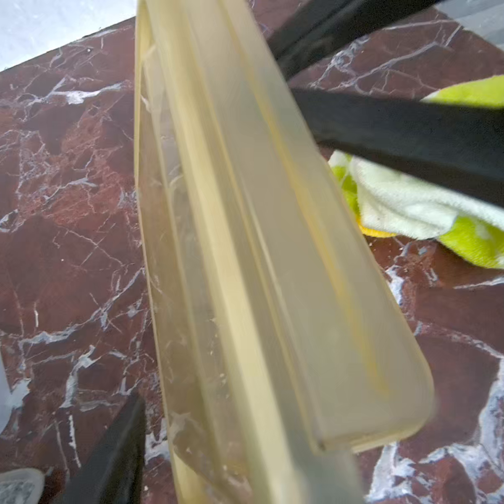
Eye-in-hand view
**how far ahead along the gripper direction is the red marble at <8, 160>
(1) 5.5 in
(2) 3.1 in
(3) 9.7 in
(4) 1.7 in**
(3)

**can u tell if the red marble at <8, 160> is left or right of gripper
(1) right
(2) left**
(2)

